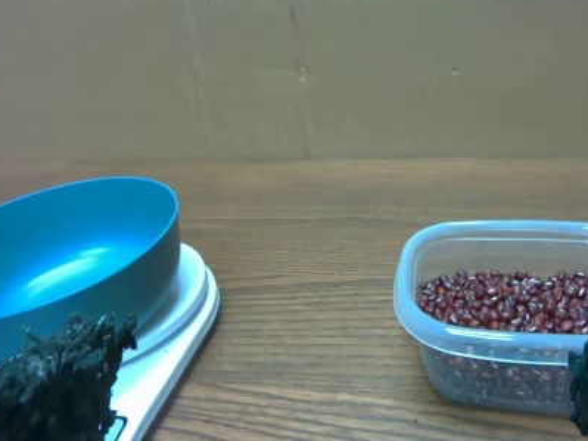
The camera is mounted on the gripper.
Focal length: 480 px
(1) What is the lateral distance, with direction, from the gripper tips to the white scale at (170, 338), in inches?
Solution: 5.0 inches left or so.
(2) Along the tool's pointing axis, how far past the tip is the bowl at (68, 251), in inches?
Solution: Roughly 9.8 inches ahead of the tips.
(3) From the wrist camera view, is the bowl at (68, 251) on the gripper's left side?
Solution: yes
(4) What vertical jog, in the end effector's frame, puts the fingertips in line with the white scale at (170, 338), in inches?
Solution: Go 6.6 inches down.
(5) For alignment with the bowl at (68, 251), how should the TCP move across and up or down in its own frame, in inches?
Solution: Go 9.2 inches left and 5.7 inches down.
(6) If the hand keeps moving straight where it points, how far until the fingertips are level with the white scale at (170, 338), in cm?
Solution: 17.7 centimeters along the approach axis.
